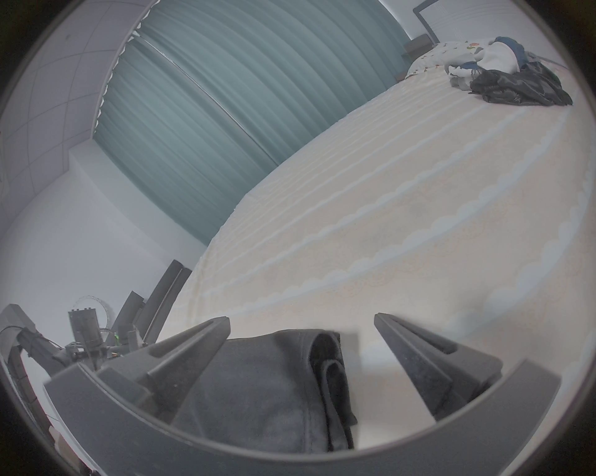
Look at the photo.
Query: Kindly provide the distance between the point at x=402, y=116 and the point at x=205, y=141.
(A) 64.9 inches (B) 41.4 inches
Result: (A) 64.9 inches
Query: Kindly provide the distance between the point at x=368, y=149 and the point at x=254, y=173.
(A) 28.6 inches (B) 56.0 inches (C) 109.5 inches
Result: (B) 56.0 inches
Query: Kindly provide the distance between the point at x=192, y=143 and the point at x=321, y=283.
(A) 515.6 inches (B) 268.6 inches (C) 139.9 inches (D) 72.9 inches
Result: (D) 72.9 inches
